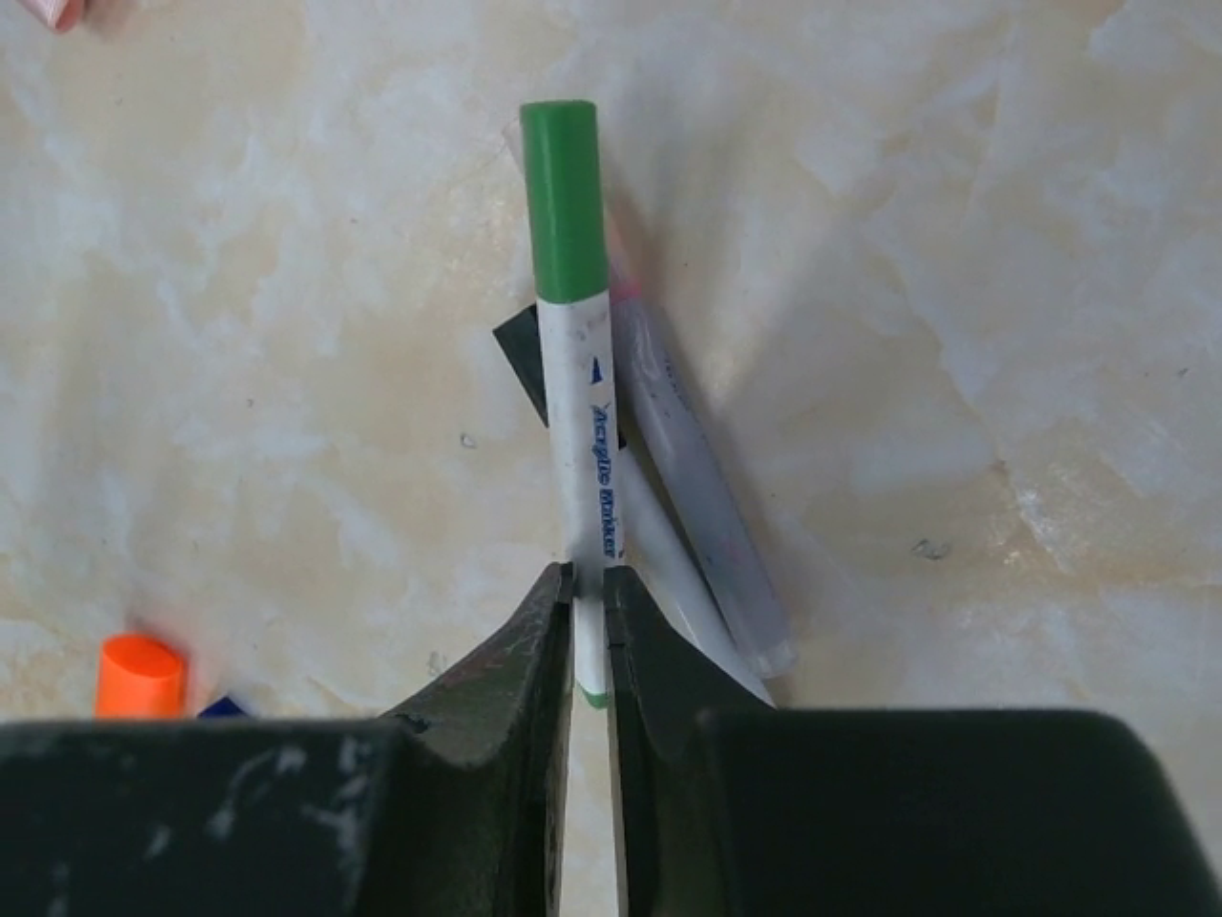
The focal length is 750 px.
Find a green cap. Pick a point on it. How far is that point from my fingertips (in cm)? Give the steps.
Where the fingertips would meet: at (592, 566), depth ~ 14.9 cm
Green cap: at (558, 128), depth ~ 11.0 cm
Ahead = object depth - fingertip depth = 11.0 - 14.9 = -3.9 cm
Right of the fingertips ~ -0.4 cm
Down from the fingertips ~ -7.0 cm
Total distance = sqrt(ahead**2 + right**2 + down**2) = sqrt((-3.9)**2 + (-0.4)**2 + (-7.0)**2) = 8.0 cm
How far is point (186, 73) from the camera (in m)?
0.171
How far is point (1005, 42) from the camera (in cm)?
11.9
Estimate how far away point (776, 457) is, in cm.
14.9
